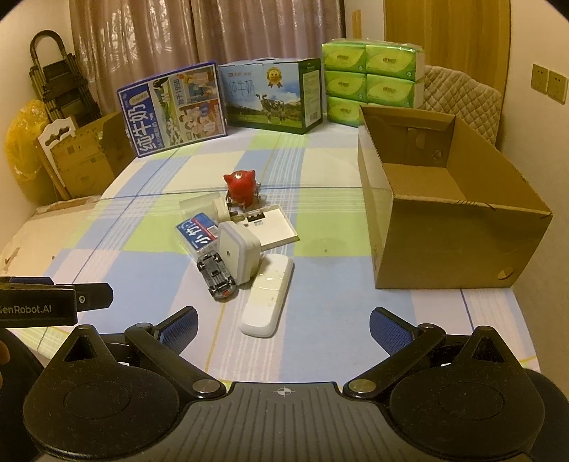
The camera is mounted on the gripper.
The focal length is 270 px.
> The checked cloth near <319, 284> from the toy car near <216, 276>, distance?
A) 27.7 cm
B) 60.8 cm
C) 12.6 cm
C) 12.6 cm
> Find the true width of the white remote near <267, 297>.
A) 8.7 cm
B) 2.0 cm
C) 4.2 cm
C) 4.2 cm
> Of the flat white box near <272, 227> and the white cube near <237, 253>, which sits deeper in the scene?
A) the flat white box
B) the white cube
A) the flat white box
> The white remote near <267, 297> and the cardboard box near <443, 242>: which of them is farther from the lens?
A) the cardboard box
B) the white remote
B) the white remote
